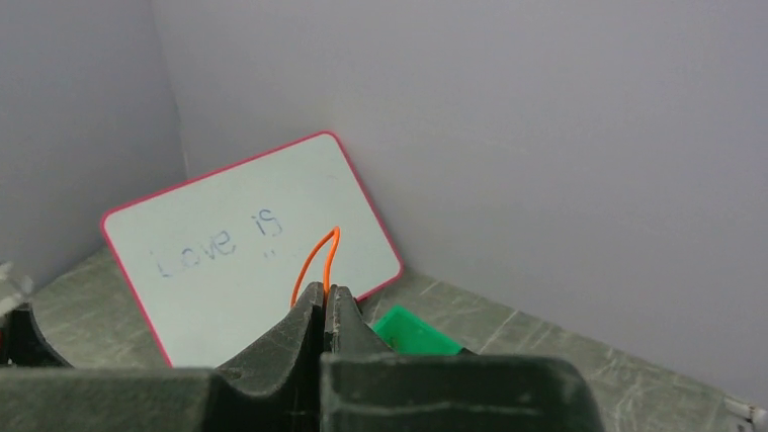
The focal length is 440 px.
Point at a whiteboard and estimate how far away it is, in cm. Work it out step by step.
Pixel: (211, 240)
Edge pixels: (138, 300), (365, 193)
Span in the image = √((365 - 138)² + (300 - 193)²) = 251 px
Actual span ≈ 41.2 cm
Depth = focal length · actual span / span in the image = 440 · 41.2 / 251 = 72.2 cm
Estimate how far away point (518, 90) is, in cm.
60.5
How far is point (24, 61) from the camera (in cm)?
67.5
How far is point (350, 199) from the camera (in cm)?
79.0
